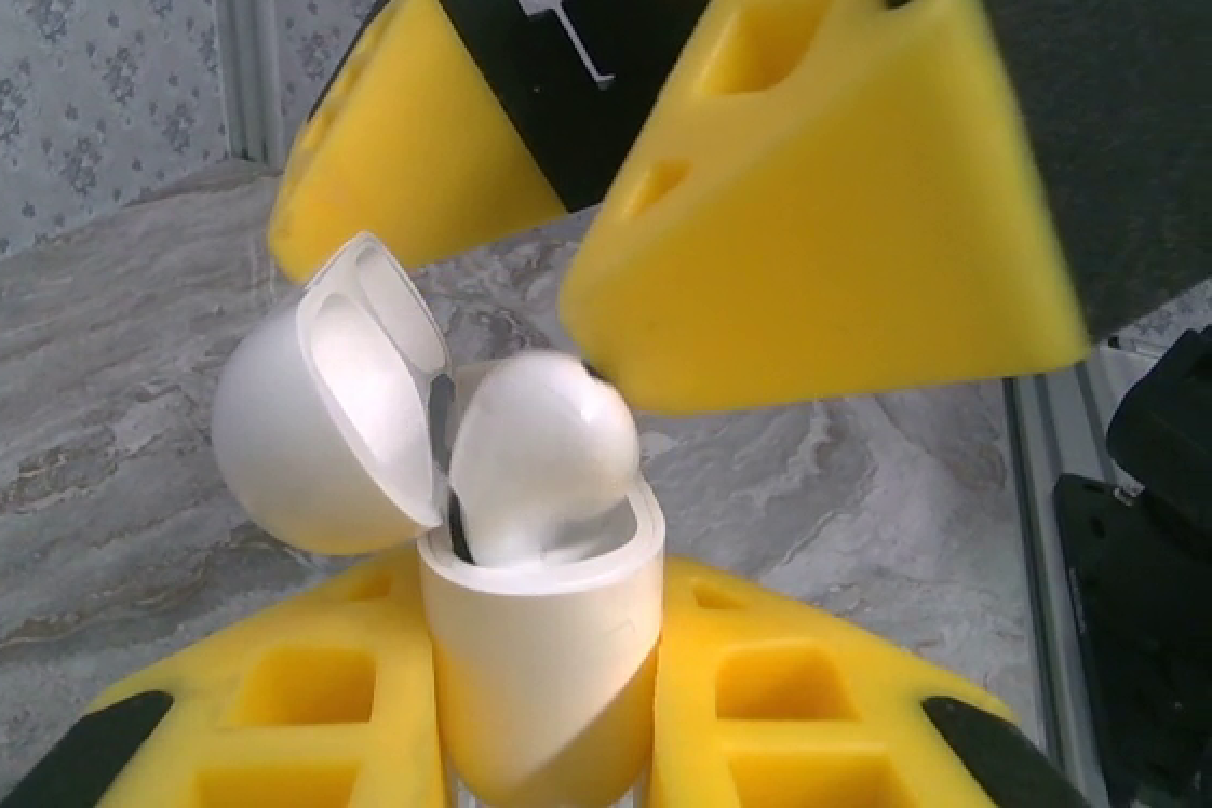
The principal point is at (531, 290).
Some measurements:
Where in 3D space is the earbud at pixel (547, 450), relative to the camera? Use the camera axes x right, y down, z forward and give the answer in m. 0.001, 0.012, 0.066
Find the lid in the camera frame (x right, y down, z forward) and report its coordinates in m. -0.015, 0.008, 0.061
